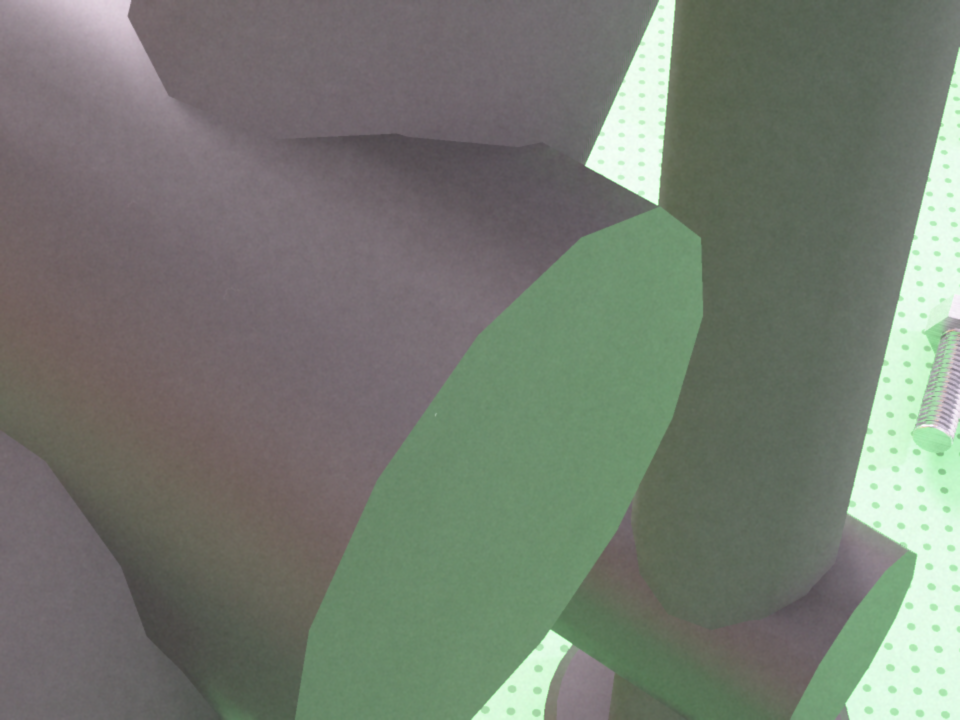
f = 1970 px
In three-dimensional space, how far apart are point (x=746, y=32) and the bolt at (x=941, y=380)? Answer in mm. approx. 412 millimeters
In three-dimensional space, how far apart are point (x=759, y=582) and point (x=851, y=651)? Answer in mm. approx. 56 millimeters
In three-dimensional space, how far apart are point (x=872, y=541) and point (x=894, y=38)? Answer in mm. approx. 220 millimeters
